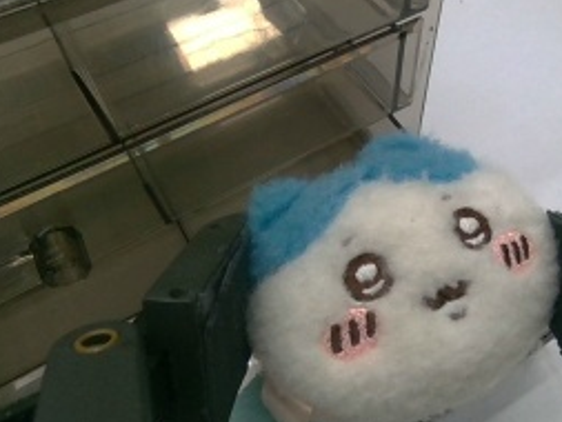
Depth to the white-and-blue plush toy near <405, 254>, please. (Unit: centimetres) 7.8
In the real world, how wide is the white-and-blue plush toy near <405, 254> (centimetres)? 5.5
